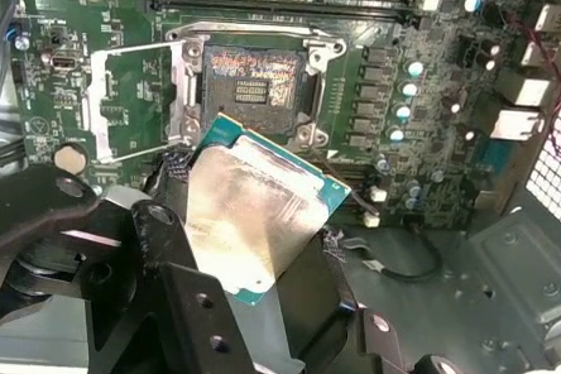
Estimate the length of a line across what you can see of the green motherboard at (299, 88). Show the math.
Actual size ≈ 28.9 cm
Endpoints: (17, 88), (499, 88)
Size in pixels = 499 - 17 = 482 px
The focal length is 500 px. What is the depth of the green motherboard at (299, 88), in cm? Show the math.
Distance from the camera = focal length * actual size / size in pixels = 500 * 28.9 / 482 = 30.0 cm
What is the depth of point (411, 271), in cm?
31.8
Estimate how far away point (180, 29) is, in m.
0.280
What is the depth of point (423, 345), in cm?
26.8
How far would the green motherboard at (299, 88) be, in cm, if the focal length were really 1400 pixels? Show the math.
Distance from the camera = focal length * actual size / size in pixels = 1400 * 28.9 / 482 = 83.9 cm
